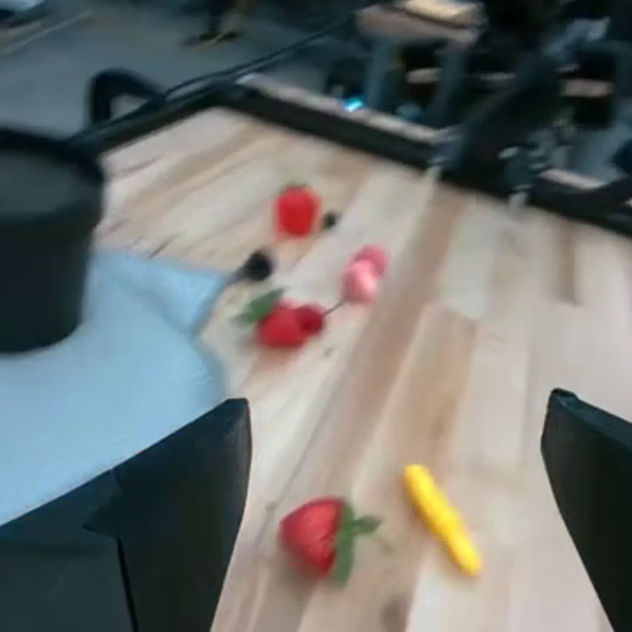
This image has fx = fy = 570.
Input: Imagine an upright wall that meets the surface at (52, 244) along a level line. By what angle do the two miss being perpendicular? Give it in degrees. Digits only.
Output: 77
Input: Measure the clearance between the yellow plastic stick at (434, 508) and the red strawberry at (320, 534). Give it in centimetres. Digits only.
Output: 2.5
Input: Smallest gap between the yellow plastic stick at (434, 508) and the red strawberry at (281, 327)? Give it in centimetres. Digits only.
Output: 11.5
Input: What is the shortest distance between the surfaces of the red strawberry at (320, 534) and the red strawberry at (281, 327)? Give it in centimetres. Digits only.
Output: 13.4
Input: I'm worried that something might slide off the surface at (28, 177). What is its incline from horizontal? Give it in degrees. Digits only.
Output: 4
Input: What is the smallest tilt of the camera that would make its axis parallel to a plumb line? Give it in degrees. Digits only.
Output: 54
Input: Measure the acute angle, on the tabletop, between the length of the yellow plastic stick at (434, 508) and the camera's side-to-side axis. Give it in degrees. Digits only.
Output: 63
